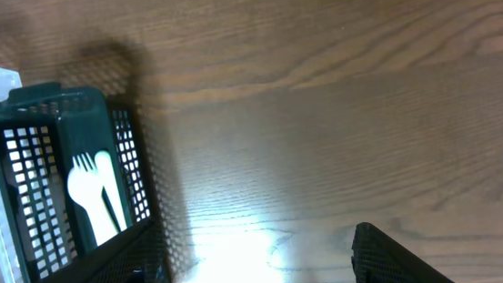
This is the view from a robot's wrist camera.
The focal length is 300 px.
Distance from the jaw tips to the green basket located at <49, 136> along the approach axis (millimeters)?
approx. 254 millimeters
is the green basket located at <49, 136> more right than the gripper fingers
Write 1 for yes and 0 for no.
0
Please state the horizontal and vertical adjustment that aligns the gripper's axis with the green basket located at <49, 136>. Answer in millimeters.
left: 256 millimeters, down: 81 millimeters
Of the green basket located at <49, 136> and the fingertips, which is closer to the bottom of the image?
the fingertips
